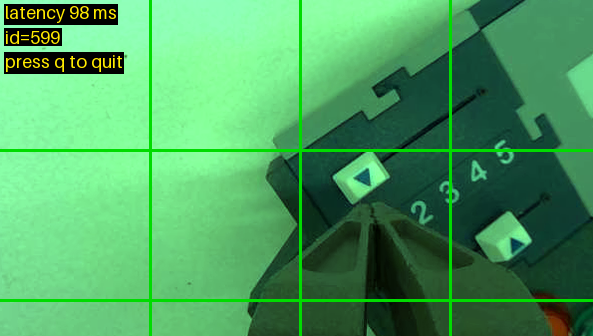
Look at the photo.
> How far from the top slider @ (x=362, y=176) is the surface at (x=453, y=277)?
About 9.1 centimeters, straight-line.
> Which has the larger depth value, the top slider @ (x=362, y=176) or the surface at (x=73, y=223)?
The surface at (x=73, y=223) is farther.
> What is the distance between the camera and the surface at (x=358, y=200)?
Maybe 17.8 centimeters.
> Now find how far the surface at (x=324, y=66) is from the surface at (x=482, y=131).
roughly 11.4 centimeters
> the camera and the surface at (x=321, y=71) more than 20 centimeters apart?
Yep.
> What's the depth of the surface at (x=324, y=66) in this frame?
I'd say 26.1 centimeters.
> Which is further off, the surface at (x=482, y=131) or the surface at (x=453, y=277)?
My answer is the surface at (x=482, y=131).
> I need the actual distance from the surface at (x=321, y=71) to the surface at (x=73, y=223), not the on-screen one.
About 16.9 centimeters, straight-line.
